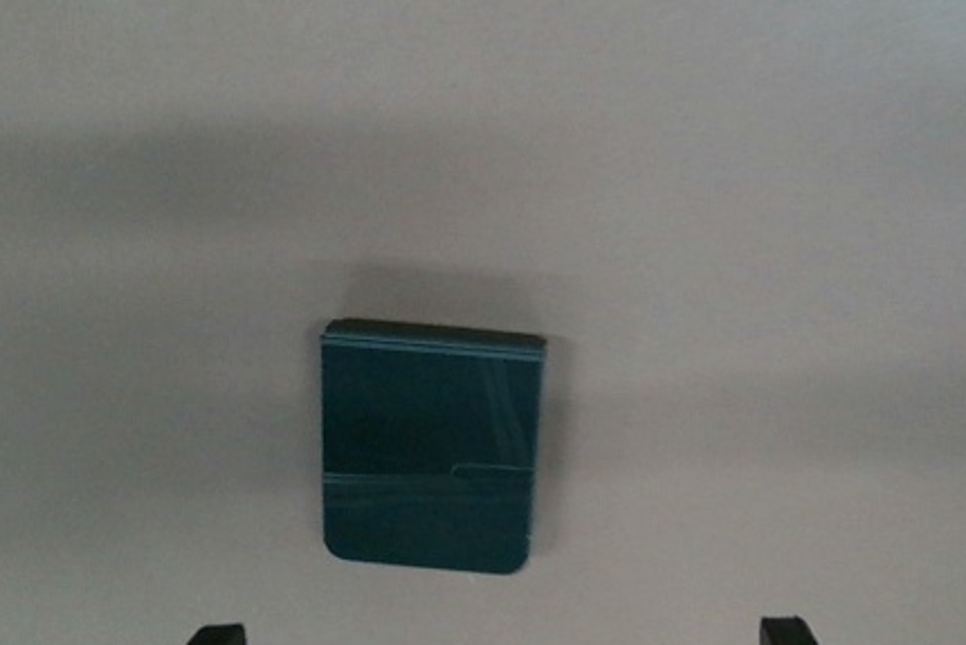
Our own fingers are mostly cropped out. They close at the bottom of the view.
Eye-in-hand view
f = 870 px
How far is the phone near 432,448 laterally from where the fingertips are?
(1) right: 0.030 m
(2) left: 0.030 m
2

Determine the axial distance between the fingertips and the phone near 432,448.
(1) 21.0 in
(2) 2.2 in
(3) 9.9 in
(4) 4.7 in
4

